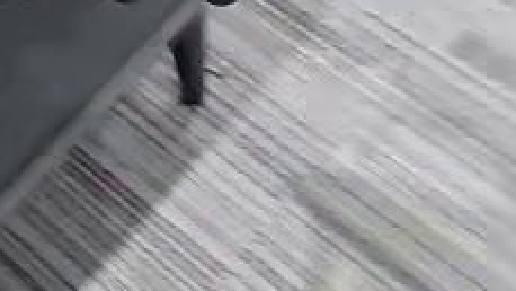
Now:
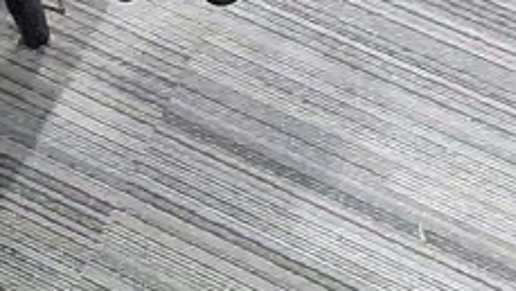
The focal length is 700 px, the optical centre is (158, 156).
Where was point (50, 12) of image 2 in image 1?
[211, 76]
